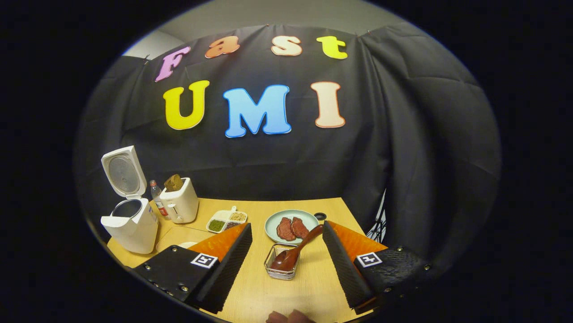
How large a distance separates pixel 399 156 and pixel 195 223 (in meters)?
1.03

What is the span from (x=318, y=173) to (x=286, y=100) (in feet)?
1.57

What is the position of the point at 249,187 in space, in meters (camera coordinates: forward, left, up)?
(0.783, 0.214, -0.149)

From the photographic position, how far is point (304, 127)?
2.370 feet

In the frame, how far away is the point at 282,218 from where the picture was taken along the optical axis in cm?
52.4

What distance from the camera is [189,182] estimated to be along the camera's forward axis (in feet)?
1.86

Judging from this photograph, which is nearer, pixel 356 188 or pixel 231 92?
pixel 231 92

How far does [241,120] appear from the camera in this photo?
68.8 centimetres

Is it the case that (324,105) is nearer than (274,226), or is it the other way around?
(274,226)

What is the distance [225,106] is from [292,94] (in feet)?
1.18

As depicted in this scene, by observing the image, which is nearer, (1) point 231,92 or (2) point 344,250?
(2) point 344,250

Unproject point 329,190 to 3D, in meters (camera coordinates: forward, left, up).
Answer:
(0.806, -0.244, -0.172)

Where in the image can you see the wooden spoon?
[294, 252]

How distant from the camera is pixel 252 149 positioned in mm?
730

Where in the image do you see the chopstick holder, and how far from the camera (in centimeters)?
[281,268], 24.0 centimeters

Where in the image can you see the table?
(268, 296)

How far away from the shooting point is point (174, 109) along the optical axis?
575 mm

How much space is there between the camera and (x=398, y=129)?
558 mm

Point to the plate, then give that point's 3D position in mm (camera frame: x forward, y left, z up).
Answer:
[272, 226], at (487, 55, -262)

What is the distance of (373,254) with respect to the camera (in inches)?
2.53

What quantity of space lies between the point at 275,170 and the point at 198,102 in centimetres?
61.5

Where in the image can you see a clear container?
(172, 237)
